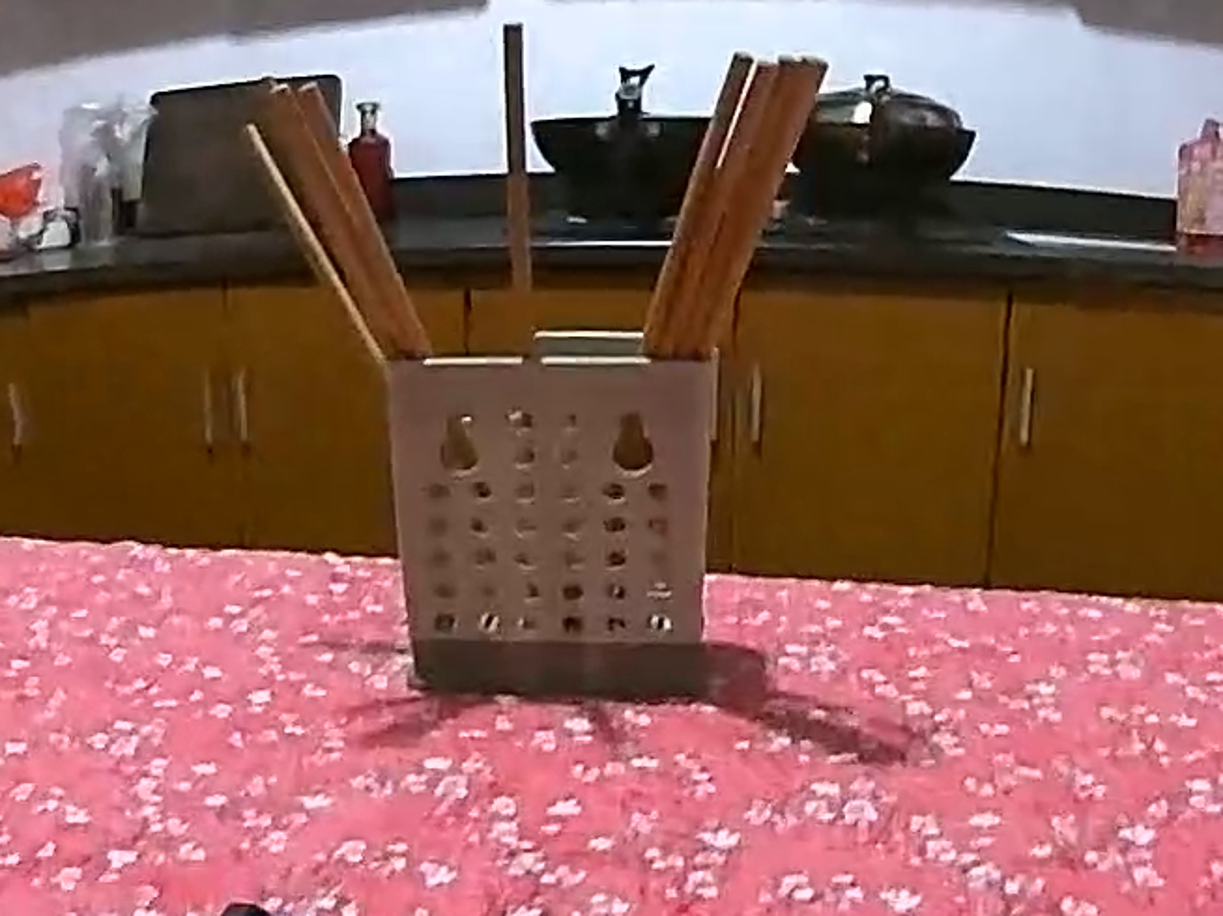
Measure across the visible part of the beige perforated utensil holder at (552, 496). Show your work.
Actual size ≈ 12.5 cm
Edge pixels: (397, 516), (705, 516)
Size in the image = 705 - 397 = 308 px
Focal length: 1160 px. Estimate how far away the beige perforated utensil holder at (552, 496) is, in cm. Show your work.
Depth = focal length × actual size / size in the image = 1160 × 12.5 / 308 = 47.1 cm
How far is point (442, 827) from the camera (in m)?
0.369
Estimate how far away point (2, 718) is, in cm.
40.7
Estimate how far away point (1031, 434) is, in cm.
160.1
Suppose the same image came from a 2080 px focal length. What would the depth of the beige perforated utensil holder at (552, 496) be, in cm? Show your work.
Depth = focal length × actual size / size in the image = 2080 × 12.5 / 308 = 84.4 cm
